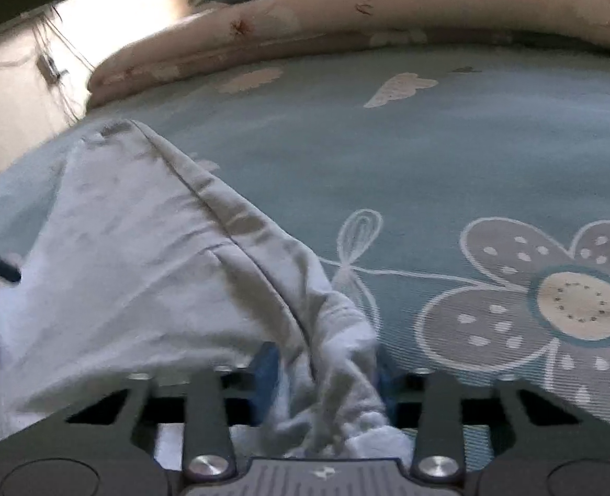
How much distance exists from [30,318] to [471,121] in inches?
16.23

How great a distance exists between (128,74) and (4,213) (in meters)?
0.78

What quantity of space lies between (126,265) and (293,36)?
68.4cm

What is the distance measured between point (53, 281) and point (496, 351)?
33.5 centimetres

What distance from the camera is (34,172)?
76.7cm

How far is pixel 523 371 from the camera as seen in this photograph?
0.13 meters

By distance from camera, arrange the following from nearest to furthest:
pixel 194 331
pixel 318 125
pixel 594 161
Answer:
pixel 194 331
pixel 594 161
pixel 318 125

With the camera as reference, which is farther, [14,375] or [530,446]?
[14,375]

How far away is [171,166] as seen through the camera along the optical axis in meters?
0.41

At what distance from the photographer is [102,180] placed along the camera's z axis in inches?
19.20

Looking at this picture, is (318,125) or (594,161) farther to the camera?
(318,125)

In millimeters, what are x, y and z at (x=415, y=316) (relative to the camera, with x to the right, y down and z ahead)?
(50, 31, 170)

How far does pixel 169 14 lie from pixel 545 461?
2648 mm

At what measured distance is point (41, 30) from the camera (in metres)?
1.41

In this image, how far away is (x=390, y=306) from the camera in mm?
180

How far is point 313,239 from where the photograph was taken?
238 mm

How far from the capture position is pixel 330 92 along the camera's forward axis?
484 millimetres

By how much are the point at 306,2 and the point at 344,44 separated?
12.2cm

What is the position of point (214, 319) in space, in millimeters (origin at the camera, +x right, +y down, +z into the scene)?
(-46, 35, 190)

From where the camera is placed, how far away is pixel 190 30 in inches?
36.07

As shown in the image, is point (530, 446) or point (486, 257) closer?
point (530, 446)

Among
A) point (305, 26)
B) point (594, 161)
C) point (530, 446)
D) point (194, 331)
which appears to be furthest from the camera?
point (305, 26)

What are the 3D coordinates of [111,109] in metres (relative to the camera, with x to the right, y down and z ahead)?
(-0.620, -0.443, 1.074)
